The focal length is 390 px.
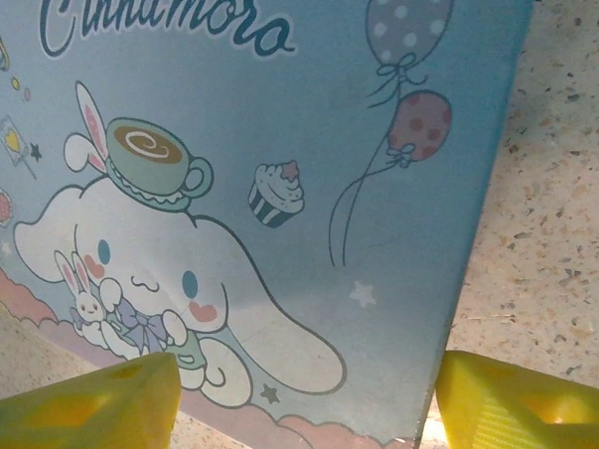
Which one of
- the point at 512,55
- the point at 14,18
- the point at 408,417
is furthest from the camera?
the point at 14,18

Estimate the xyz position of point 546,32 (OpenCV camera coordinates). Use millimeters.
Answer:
(79, -61, 122)

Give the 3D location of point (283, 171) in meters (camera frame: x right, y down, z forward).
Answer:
(-0.004, -0.012, 0.088)

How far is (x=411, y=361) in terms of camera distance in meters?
0.085

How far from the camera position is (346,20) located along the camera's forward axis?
0.249 ft

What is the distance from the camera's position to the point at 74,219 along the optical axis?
0.125 metres

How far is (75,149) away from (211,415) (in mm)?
90

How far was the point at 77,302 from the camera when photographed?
0.133m

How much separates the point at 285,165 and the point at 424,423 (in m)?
0.067

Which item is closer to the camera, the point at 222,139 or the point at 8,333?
the point at 222,139

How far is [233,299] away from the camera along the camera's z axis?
0.102 m

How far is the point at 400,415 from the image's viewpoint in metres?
0.088

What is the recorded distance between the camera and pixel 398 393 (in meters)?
0.088

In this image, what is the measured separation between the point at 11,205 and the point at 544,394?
0.549 feet

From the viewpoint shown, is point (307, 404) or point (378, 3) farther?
point (307, 404)

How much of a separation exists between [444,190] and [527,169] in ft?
0.254

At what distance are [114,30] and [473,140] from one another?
0.092m

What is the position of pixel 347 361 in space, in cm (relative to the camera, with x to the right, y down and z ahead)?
(1.1, 3.2, 9.2)

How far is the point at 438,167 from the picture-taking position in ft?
0.243

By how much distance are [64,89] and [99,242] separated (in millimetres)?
46

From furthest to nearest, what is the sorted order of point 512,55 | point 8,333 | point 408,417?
point 8,333 > point 408,417 > point 512,55

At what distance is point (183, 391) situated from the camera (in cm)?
11.9
